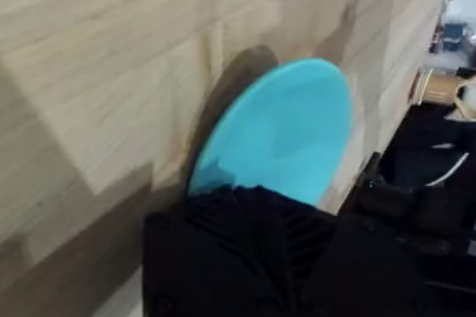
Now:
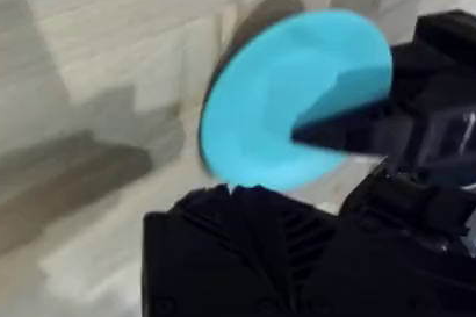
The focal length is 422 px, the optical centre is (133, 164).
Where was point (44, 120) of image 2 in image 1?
[20, 189]
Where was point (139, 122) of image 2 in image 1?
[134, 172]
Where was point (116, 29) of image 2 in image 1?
[96, 62]
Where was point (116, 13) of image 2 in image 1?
[94, 41]
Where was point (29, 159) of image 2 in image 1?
[6, 244]
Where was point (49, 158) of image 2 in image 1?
[31, 237]
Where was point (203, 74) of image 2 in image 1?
[196, 106]
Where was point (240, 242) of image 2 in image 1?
on the gripper
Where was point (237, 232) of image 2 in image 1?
on the gripper
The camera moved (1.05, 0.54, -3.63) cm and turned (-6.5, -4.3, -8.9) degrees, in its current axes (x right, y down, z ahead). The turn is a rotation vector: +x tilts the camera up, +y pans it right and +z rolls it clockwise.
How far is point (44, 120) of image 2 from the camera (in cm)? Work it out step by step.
Same point in image 1: (20, 189)
Lens distortion: small
Corrected for the turn = (20, 189) rotated by (6.5, 4.3, 8.9) degrees = (54, 126)
Shift in x = 54 - 44 = 10 px
Pixels from centre = 54 - 133 = -79 px
Depth = (focal length · move right - pixels from centre · move ahead) / shift = (422 · 1.05 - (-79) · (-3.63)) / 10 = (443.1 - 286.77) / 10 = 156.33 / 10 = 15.6 cm
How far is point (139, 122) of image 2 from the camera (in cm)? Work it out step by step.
Same point in image 1: (134, 172)
Lens distortion: small
Corrected for the turn = (134, 172) rotated by (6.5, 4.3, 8.9) degrees = (168, 127)
Shift in x = 168 - 139 = 29 px
Pixels from centre = 168 - 133 = 35 px
Depth = (focal length · move right - pixels from centre · move ahead) / shift = (422 · 1.05 - 35 · (-3.63)) / 29 = (443.1 - (-127.05)) / 29 = 570.15 / 29 = 19.7 cm
